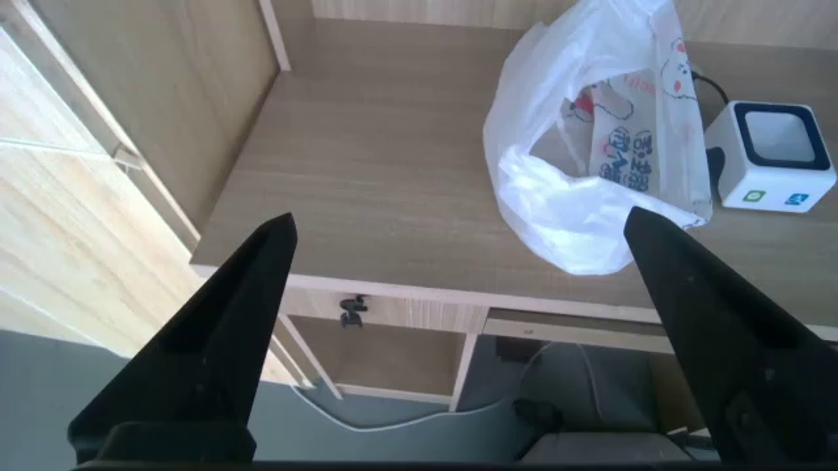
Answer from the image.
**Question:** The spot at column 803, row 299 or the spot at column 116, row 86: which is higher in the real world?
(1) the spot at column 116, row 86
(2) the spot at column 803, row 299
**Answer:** 1

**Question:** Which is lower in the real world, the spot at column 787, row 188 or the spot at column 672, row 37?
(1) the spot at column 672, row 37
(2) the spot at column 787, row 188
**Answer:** 2

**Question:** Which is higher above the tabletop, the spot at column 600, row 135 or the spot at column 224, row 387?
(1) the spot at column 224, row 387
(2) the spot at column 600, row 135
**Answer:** 1

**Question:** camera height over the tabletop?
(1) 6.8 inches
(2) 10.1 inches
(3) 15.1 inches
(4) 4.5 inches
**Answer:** 3

